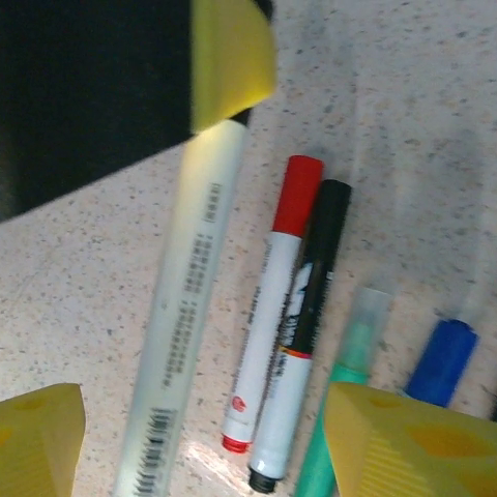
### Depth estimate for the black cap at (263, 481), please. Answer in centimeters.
18.1 cm

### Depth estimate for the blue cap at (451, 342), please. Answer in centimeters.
15.3 cm

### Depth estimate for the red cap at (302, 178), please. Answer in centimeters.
19.1 cm

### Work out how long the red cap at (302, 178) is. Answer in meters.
0.036 m

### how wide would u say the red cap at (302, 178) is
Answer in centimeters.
1.5 cm

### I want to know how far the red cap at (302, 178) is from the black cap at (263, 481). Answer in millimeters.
140 mm

